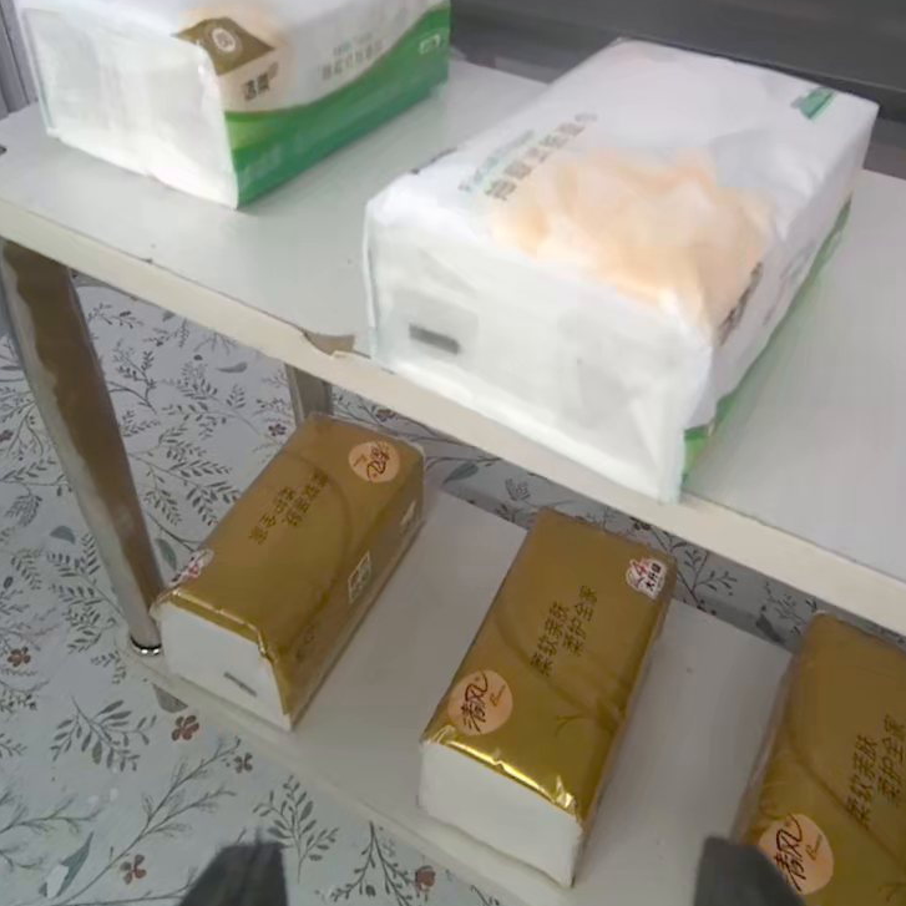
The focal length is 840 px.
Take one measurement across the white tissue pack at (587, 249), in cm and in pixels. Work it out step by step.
Real size: about 11.6 cm
Opposite edges: (501, 422), (686, 53)
Size in pixels = sqrt((686 - 501)^2 + (422 - 53)^2) = 413 px
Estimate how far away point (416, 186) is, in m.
0.20
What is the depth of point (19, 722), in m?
0.53
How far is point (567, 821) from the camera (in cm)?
37.1
